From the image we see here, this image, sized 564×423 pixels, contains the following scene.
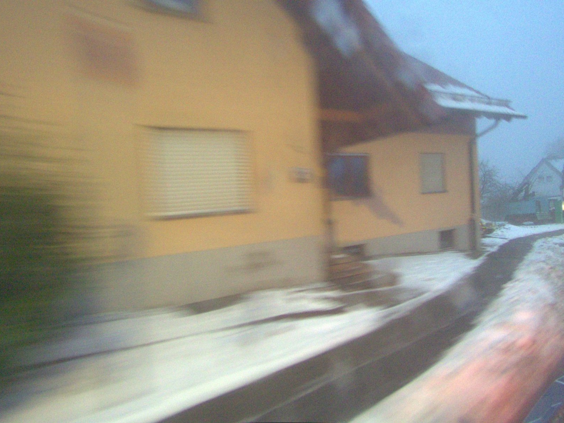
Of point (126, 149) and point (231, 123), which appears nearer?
point (126, 149)

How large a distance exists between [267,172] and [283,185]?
0.36 m

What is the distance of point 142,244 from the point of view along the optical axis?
4814 mm

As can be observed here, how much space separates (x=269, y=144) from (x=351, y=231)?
4.75 meters

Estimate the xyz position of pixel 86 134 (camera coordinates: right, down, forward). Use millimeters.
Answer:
(-2482, -937, 4454)

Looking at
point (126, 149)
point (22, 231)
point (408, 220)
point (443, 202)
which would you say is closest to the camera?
point (22, 231)

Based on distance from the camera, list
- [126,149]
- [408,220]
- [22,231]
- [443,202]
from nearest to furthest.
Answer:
1. [22,231]
2. [126,149]
3. [408,220]
4. [443,202]

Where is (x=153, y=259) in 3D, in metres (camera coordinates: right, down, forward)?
(-1.77, 0.64, 4.83)

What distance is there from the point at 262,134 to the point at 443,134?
8141mm

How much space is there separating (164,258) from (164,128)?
176cm

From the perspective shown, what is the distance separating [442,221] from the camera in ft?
37.3

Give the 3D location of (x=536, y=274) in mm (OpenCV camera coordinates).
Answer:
(5003, 1185, 6846)

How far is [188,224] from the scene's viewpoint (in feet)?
16.7

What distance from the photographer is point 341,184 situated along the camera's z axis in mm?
9504

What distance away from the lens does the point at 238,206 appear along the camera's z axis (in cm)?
550

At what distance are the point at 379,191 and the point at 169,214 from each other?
6.78 meters

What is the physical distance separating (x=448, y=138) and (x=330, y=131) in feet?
17.8

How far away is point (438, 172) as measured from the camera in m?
11.3

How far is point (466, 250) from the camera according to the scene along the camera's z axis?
11325mm

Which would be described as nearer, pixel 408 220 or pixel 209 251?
pixel 209 251

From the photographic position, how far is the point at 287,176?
5.81 m

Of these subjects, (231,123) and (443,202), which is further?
(443,202)

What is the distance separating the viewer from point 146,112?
4786 mm
